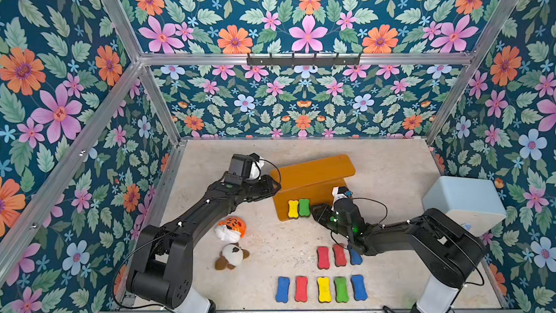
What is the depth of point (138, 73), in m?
0.941
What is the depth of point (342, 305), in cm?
78.8
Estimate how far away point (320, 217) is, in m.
0.838
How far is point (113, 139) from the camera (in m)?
0.859
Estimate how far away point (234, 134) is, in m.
1.253
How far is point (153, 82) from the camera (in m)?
1.027
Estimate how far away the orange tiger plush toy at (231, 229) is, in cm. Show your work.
Real size ≈ 9.0 cm
Endpoints: (221, 239), (241, 219)
Size in pixels = √((241 − 221)² + (239 − 219)²) = 28 px
Focal length ≈ 270 px
Depth = focal length × real size / size in pixels = 270 × 9.0 / 28 = 86.8 cm
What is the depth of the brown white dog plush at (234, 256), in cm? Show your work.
Real size ≈ 9.1 cm
Endpoints: (220, 256), (248, 256)
Size in pixels = 248 − 220 = 28 px
Depth = focal length × real size / size in pixels = 270 × 9.1 / 28 = 87.8 cm
